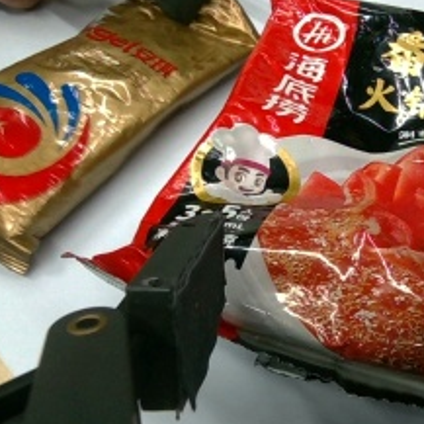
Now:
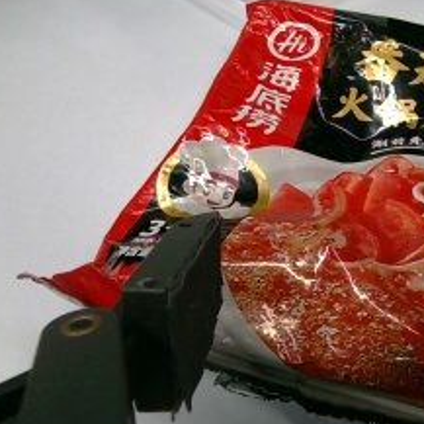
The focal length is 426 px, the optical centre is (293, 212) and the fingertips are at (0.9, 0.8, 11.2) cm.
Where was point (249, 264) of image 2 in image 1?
[286, 249]
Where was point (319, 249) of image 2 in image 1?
[355, 235]
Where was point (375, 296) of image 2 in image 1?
[412, 282]
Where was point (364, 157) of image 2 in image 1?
[392, 147]
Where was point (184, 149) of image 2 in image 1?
[216, 136]
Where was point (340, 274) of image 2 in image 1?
[377, 260]
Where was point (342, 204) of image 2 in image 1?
[372, 193]
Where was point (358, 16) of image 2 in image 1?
[384, 8]
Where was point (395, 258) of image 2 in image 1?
out of view
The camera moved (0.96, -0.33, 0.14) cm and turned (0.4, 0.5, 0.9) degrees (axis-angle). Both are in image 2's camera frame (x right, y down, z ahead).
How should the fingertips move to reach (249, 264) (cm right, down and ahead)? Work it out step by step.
Same point in image 1: (286, 249)
Lens distortion: small
Without the rotation = (286, 249) rotated by (-0.4, -0.5, -0.9) degrees = (283, 252)
Parallax in x = 283 - 249 = 34 px
Pixels from centre = 283 - 293 = -10 px
Depth = (focal length · move right - pixels from centre · move ahead) / parallax = (426 · 0.96 - (-10) · 0.14) / 34 = (408.96 - (-1.4)) / 34 = 410.36 / 34 = 12.1 cm
Right of the camera = (x - centre x) · depth / focal length = (249 - 293) · 12.1 / 426 = -1.2 cm
Down from the camera = (y - centre y) · depth / focal length = (264 - 212) · 12.1 / 426 = 1.5 cm
Offset = (right, down, depth) - fingertips = (-1.2, 1.5, 12.1) - (0.9, 0.8, 11.2) = (-2.1, 0.7, 0.9) cm
Between the fingers? maybe
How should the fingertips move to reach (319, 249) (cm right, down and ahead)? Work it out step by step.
Same point in image 1: (355, 235)
Lens distortion: small
Without the rotation = (355, 235) rotated by (-0.4, -0.5, -0.9) degrees = (352, 237)
Parallax in x = 352 - 319 = 33 px
Pixels from centre = 352 - 293 = 59 px
Depth = (focal length · move right - pixels from centre · move ahead) / parallax = (426 · 0.96 - 59 · 0.14) / 33 = (408.96 - 8.26) / 33 = 400.7 / 33 = 12.1 cm
Right of the camera = (x - centre x) · depth / focal length = (319 - 293) · 12.1 / 426 = 0.7 cm
Down from the camera = (y - centre y) · depth / focal length = (249 - 212) · 12.1 / 426 = 1.1 cm
Offset = (right, down, depth) - fingertips = (0.7, 1.1, 12.1) - (0.9, 0.8, 11.2) = (-0.2, 0.3, 0.9) cm
Between the fingers? maybe
